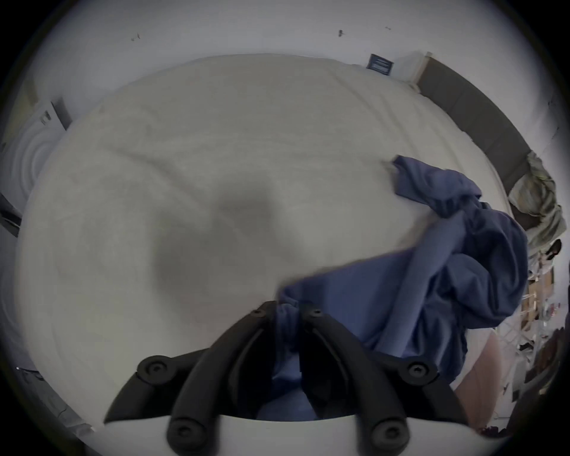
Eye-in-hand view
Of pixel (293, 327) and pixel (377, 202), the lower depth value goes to pixel (293, 327).
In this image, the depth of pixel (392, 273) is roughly 13.1 centimetres.
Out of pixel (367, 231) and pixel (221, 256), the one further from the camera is pixel (367, 231).
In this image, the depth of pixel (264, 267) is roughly 11.9 centimetres.
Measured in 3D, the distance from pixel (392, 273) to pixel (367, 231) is 4.7 centimetres.
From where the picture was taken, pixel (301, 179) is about 15.4 centimetres away.
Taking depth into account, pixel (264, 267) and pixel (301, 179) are 8.7 centimetres apart.
